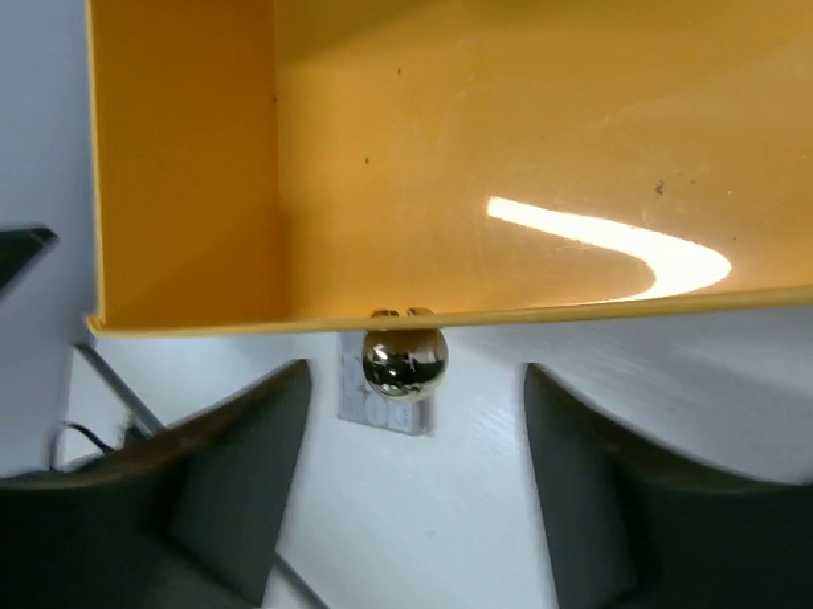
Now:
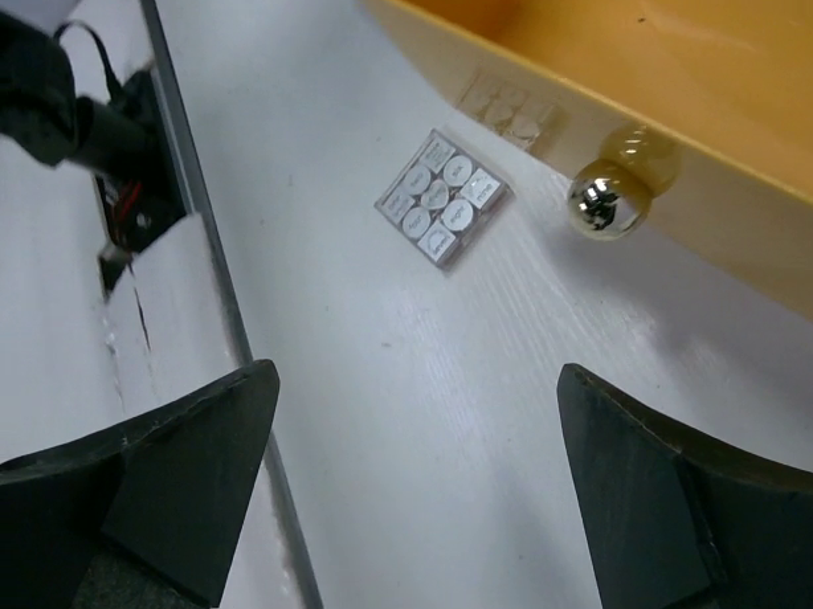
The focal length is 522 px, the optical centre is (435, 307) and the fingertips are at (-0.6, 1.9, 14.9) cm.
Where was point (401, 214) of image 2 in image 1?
[361, 410]
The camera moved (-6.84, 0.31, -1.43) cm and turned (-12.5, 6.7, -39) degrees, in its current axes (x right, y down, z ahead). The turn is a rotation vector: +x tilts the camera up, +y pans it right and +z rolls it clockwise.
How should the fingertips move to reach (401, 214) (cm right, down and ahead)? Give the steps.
Same point in image 1: (361, 410)
Lens distortion: small
Without the rotation = (361, 410) rotated by (12.5, -6.7, 39) degrees = (290, 213)
Disparity in x = 290 - 401 = -111 px
Pixels from centre = 290 - 435 = -145 px
Depth = (focal length * move right - pixels from centre * move ahead) / disparity = (522 * (-6.84) - (-145) * (-1.43)) / (-111) = (-3570.48 - 207.35) / (-111) = -3777.83 / (-111) = 34.0 cm
Right of the camera = (x - centre x) * depth / focal length = (401 - 435) * 34.0 / 522 = -2.2 cm
Down from the camera = (y - centre y) * depth / focal length = (214 - 307) * 34.0 / 522 = -6.1 cm
Offset = (right, down, depth) - fingertips = (-2.2, -6.1, 34.0) - (-0.6, 1.9, 14.9) = (-1.6, -8.0, 19.1) cm
Between the fingers? no
